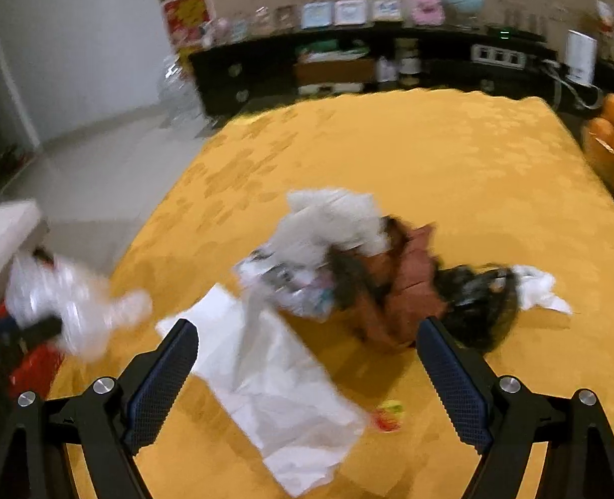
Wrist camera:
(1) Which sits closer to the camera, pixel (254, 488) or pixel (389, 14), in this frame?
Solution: pixel (254, 488)
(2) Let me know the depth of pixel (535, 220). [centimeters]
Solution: 26.0cm
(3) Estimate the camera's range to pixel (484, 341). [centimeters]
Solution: 17.4cm
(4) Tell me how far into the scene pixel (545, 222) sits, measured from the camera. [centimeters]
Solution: 25.6cm
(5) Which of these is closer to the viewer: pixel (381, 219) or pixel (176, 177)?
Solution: pixel (381, 219)
